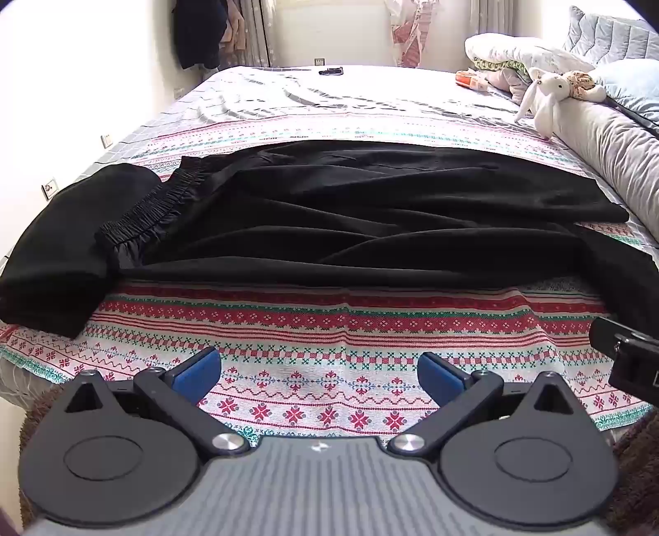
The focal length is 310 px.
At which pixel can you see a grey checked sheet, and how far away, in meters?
[288, 95], 0.866 meters

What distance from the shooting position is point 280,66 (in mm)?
2007

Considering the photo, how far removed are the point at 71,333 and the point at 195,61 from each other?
2316 millimetres

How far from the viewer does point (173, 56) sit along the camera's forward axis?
1612mm

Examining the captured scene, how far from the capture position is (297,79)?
1.066m

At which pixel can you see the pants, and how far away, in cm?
[371, 215], 36.8 cm

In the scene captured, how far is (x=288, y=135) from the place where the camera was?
600 mm

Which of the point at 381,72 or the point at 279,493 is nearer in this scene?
the point at 279,493

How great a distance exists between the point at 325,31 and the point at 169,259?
94.46 inches

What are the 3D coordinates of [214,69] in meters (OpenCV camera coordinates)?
(-0.824, -1.677, 1.889)

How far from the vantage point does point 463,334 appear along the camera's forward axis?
256 millimetres

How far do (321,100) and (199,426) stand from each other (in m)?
0.916

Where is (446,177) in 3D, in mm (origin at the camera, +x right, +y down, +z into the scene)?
(181, -149, 393)

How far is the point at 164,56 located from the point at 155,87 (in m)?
0.282

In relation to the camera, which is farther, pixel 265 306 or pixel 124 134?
pixel 124 134

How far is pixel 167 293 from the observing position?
31.3 cm

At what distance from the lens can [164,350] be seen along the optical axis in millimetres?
263

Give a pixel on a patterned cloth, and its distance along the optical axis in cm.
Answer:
(313, 326), 27.6 cm

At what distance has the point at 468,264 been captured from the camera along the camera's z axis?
286 millimetres

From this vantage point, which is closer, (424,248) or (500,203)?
(424,248)
